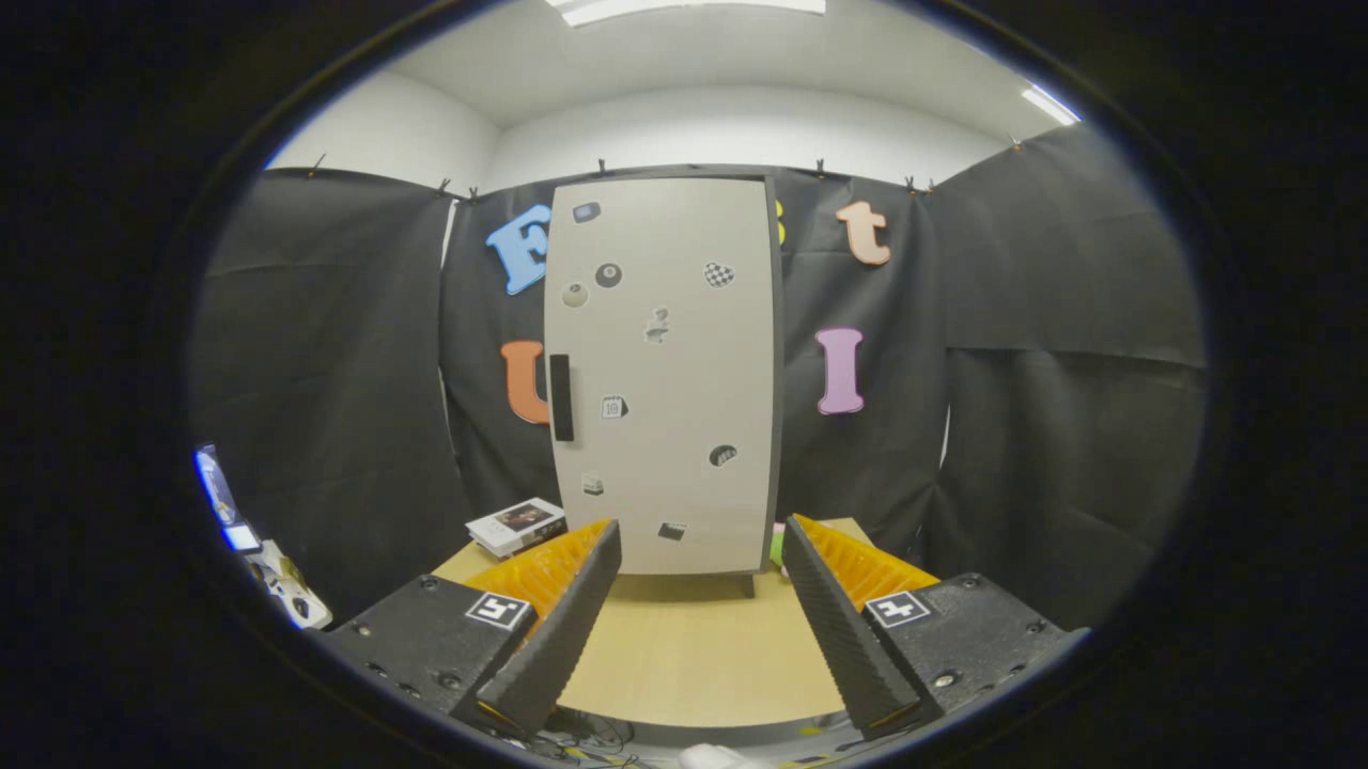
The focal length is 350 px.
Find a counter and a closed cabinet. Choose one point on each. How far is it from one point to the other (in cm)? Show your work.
Counter: at (684, 652), depth ≈ 47.5 cm
Closed cabinet: at (663, 373), depth ≈ 55.0 cm
Gap across the image ≈ 57.7 cm
Depth gap = 55.0 − 47.5 = 7.5 cm
Total distance = √(gap across the image² + depth gap²) = √(57.7² + 7.5²) = 58.2 cm
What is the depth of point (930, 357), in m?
1.030
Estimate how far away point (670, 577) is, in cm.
74.9
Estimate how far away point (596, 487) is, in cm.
58.6
